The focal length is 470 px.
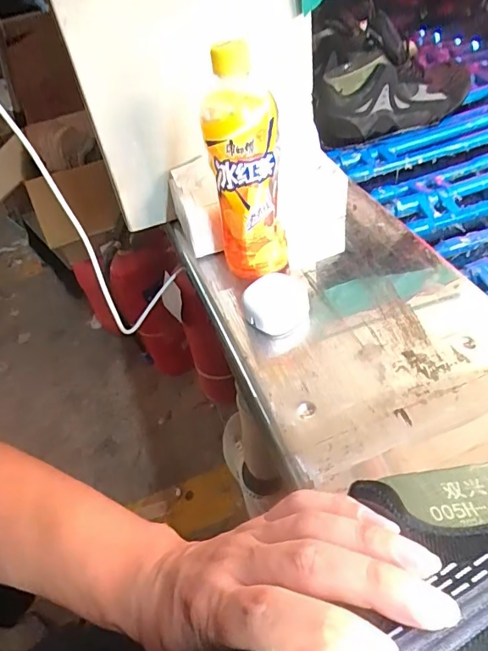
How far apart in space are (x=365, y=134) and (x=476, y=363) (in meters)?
0.469

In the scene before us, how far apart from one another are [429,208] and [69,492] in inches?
20.40

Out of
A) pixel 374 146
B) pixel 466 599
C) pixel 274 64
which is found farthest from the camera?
pixel 374 146

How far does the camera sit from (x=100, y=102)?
51.7 centimetres

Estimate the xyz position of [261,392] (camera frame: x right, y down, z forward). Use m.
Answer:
(0.014, 0.055, 0.384)

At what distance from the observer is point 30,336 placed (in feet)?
5.665

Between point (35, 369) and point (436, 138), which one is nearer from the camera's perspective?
point (436, 138)

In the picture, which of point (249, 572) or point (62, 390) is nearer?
point (249, 572)

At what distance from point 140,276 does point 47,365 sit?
0.683 m

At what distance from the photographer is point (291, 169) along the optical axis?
1.443 ft

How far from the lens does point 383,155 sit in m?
0.697

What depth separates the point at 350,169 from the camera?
693mm

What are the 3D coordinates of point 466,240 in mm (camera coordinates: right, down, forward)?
(246, -94, 524)

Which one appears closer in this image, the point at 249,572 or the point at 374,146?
the point at 249,572

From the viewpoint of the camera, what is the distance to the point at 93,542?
0.294 m

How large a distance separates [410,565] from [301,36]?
1.628 ft

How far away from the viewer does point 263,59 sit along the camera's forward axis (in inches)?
15.43

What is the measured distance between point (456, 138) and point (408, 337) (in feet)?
1.539

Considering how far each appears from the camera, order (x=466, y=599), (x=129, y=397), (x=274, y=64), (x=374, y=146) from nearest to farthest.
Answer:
1. (x=466, y=599)
2. (x=274, y=64)
3. (x=374, y=146)
4. (x=129, y=397)

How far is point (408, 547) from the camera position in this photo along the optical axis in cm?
20.6

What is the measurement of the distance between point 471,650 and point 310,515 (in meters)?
0.080

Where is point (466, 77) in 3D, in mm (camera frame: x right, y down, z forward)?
(347, -387, 740)

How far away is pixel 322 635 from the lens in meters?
0.166
